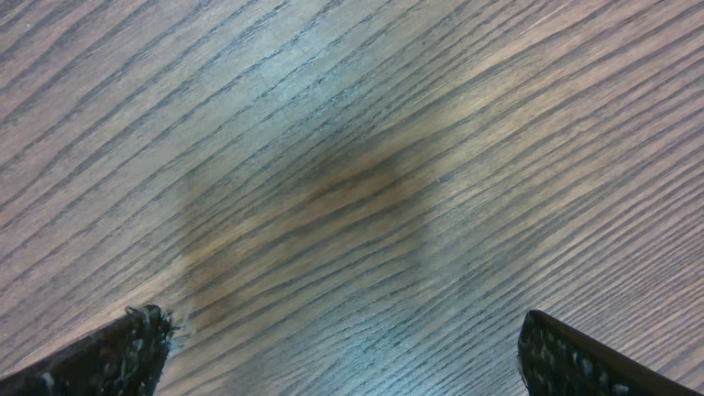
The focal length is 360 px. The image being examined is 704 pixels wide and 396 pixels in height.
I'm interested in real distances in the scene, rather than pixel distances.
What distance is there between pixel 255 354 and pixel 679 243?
0.633 ft

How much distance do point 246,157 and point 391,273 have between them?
0.249 ft

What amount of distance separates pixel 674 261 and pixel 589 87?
89mm

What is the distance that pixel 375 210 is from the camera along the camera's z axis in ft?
0.48

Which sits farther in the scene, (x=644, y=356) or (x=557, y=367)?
(x=644, y=356)

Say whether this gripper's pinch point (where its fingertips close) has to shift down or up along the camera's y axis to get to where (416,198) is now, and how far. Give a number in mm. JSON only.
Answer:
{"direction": "up", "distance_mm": 34}

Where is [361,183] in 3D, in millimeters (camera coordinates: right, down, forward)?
(5, -5, 145)

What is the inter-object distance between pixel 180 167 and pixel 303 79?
59mm

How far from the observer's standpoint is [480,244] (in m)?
0.15

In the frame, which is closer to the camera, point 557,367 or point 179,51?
point 557,367

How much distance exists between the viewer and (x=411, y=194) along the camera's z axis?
5.79 inches

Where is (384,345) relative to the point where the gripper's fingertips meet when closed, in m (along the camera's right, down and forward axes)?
(0.016, 0.030, 0.061)

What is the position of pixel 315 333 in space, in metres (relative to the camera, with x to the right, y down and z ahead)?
(-0.014, 0.059, 0.153)

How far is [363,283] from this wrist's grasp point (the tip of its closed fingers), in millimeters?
57

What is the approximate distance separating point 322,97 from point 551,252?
11.8 cm

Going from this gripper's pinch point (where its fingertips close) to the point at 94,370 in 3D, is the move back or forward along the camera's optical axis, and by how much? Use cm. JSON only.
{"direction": "back", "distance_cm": 2.9}

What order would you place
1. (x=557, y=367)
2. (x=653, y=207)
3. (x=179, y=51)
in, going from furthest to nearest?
(x=653, y=207) → (x=179, y=51) → (x=557, y=367)

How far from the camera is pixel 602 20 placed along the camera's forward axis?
0.14 m

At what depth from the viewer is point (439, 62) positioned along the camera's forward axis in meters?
0.14

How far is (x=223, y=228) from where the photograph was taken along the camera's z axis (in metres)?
0.14

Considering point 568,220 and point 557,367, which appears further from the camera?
point 568,220

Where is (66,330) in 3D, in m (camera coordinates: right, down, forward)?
(-0.116, 0.055, 0.146)

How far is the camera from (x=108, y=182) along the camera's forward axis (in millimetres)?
139

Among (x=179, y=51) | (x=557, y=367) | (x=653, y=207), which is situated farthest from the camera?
(x=653, y=207)

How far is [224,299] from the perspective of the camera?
14.8cm

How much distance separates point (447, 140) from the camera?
5.70 inches

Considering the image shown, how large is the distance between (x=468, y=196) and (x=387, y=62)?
0.06m
